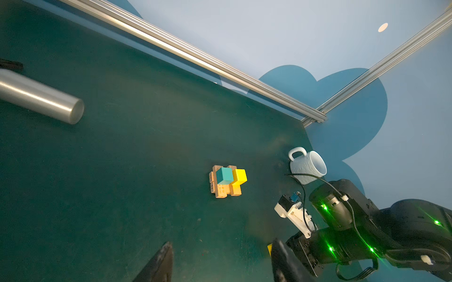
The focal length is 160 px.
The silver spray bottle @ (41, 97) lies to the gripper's left.
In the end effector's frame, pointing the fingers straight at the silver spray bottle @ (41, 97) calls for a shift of 0.287 metres to the left and 0.053 metres up.
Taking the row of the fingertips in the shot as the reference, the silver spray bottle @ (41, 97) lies above it.
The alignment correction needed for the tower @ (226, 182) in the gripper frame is 0.012 metres to the right and 0.135 metres down.
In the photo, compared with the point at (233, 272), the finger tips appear higher.
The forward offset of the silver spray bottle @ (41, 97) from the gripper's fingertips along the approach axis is 0.207 metres.
